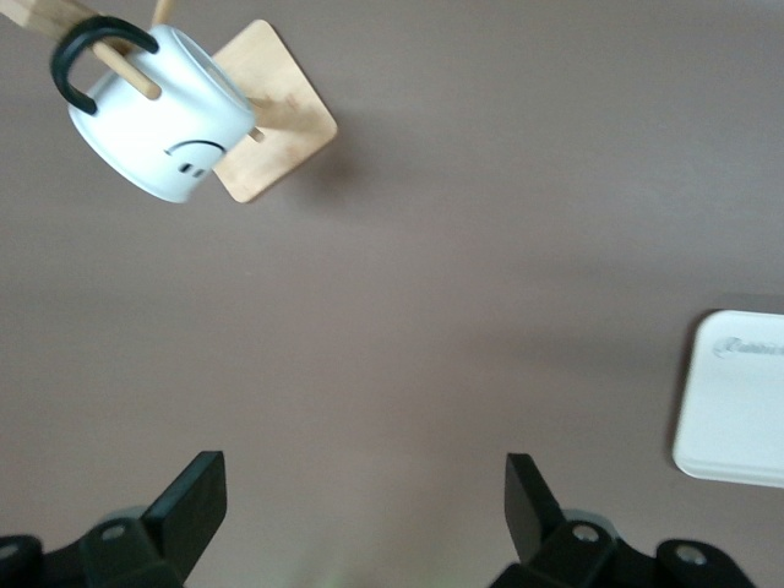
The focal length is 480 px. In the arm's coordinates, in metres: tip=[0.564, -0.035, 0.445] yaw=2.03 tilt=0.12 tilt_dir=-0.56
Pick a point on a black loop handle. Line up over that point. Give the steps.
Black loop handle: at (93, 30)
Spot straight below the gripper: (423, 294)
Error right in the image ~ -0.172 m
Error up in the image ~ 0.203 m
Image right, in the arm's axes = (cos(yaw), sin(yaw)) = (cos(2.03), sin(2.03)) = (-0.443, 0.896)
Image up, in the arm's axes = (-sin(yaw), cos(yaw)) = (-0.896, -0.443)
Move = error right * image right + error up * image up = -0.172 * (-0.443, 0.896) + 0.203 * (-0.896, -0.443) = (-0.106, -0.244) m
New position = tip + move = (0.564, -0.035) + (-0.106, -0.244) = (0.458, -0.279) m
Distance to move = sqrt((-0.106)**2 + (-0.244)**2) = 0.266 m
Lined up already (within 0.02 m)? 0.266 >= 0.02, so no
